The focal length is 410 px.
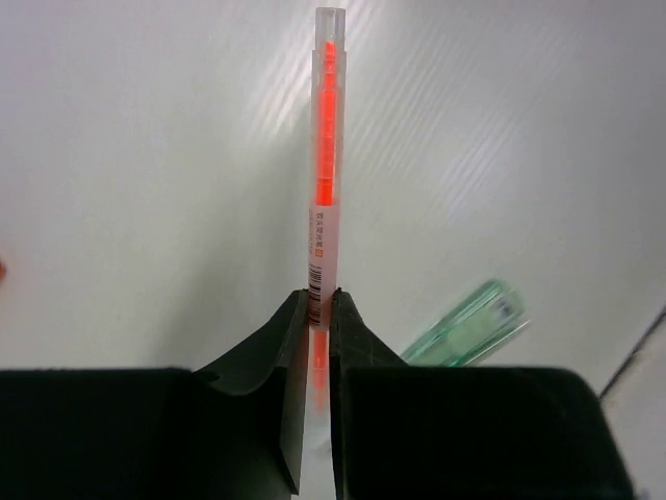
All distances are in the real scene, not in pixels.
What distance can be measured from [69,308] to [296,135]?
0.15 metres

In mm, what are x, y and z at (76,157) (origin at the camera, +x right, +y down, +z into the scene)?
(-126, -45, 195)

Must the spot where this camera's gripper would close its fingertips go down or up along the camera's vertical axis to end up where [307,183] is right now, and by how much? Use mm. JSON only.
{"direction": "up", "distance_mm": 53}

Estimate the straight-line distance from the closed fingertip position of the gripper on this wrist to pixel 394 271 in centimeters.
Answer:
8.9

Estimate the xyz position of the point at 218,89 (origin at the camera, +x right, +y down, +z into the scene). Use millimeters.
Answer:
(-57, -78, 196)

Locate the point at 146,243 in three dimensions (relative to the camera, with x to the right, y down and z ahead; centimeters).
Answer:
(-9.8, -0.4, 20.9)

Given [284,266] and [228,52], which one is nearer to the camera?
[228,52]

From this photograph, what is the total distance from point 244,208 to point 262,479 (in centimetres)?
16.0

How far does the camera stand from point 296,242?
218 mm

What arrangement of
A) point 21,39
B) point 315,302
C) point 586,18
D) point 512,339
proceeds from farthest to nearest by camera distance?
point 512,339, point 586,18, point 21,39, point 315,302

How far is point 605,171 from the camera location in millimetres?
230

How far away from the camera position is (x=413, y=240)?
0.23 m

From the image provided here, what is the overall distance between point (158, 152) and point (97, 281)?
0.246 ft

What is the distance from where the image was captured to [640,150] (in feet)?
0.75

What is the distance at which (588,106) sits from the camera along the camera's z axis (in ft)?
0.72

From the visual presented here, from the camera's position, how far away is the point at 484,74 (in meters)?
0.21

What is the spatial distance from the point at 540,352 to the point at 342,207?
0.15 metres

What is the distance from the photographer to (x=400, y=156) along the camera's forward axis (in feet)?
0.70

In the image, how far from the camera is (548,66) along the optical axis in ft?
0.70

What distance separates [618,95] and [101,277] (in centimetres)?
29.4

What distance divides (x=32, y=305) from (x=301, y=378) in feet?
0.60

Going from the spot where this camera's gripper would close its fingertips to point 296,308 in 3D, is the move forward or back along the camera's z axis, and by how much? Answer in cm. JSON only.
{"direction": "back", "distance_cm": 2.6}

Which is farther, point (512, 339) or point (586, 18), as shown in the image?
point (512, 339)

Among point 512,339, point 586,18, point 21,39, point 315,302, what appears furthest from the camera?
point 512,339

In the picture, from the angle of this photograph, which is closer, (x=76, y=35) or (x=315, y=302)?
(x=315, y=302)

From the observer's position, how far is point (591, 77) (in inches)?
8.53

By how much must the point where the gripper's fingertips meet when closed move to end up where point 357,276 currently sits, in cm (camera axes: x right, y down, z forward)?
(1.8, -0.4, 7.8)
